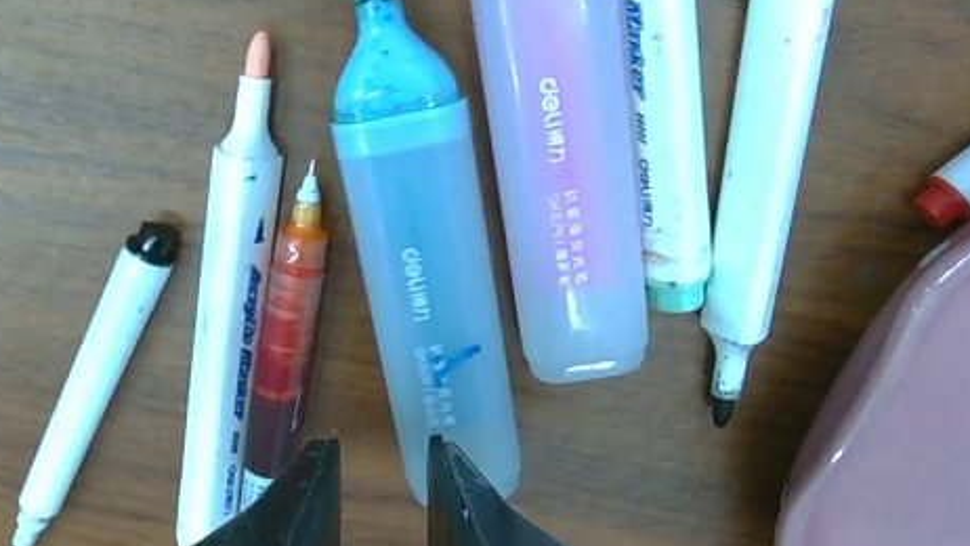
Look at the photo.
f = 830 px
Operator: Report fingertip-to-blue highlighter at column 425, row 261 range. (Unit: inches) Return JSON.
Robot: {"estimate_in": 1.4}
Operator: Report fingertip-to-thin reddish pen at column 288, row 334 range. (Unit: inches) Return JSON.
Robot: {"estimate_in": 1.2}
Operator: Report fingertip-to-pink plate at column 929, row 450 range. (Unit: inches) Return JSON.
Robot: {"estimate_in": 4.2}
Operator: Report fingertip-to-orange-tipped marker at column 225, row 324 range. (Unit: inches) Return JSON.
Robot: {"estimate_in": 1.5}
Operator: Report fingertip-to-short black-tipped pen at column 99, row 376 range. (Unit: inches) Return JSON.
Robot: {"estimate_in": 2.5}
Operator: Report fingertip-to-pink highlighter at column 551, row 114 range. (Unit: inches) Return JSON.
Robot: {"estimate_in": 2.6}
